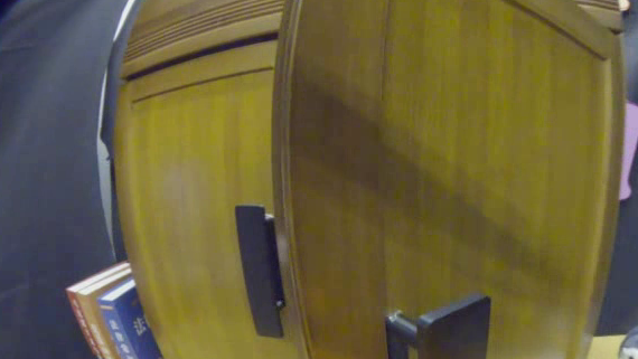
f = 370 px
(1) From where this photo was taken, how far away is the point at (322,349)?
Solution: About 12.8 centimeters
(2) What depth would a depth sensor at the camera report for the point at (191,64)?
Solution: About 37.7 centimeters
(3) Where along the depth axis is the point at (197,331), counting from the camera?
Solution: About 41.9 centimeters
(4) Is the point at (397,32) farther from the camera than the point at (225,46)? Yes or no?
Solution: No
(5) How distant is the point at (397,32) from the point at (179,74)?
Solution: About 32.6 centimeters
